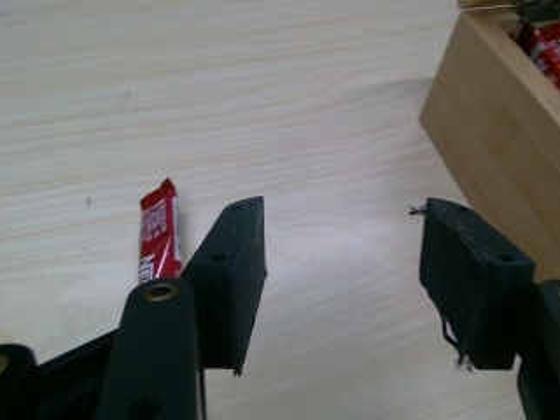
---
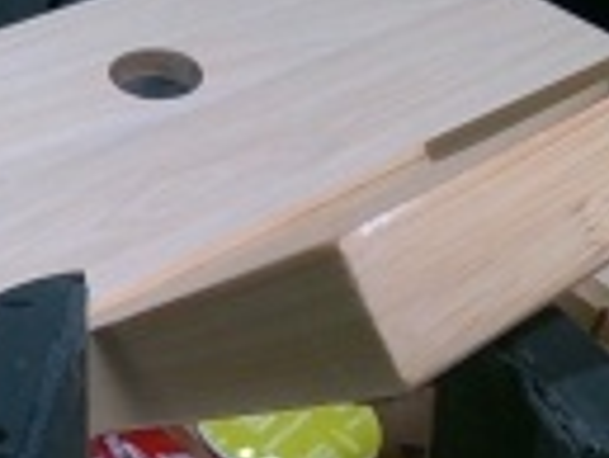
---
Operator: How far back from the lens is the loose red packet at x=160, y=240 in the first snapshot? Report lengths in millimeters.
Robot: 184
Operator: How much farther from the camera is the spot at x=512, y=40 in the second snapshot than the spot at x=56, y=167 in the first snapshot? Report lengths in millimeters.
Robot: 392
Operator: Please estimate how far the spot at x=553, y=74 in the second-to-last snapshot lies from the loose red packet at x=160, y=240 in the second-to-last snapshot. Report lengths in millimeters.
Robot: 200
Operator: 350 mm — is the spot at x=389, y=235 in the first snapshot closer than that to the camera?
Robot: yes
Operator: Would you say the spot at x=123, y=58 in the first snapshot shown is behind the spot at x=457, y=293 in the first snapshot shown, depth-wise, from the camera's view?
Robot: yes
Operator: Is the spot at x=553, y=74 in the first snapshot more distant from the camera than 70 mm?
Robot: yes
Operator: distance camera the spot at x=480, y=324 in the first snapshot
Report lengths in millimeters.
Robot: 72
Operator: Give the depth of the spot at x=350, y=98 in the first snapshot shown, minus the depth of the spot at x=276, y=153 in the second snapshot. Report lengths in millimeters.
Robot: -251
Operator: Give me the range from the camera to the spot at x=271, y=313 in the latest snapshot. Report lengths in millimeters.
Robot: 88
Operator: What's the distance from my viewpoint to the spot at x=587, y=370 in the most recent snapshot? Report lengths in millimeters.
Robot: 85
